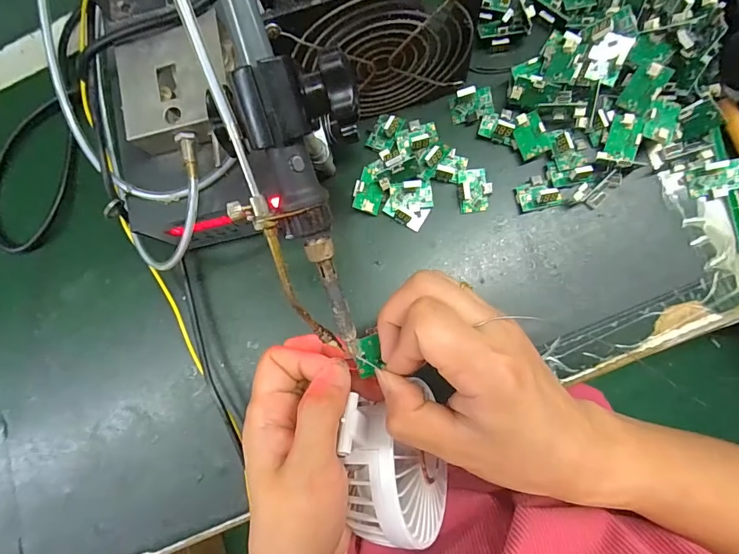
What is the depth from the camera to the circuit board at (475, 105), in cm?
31.1
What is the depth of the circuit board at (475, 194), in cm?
31.0
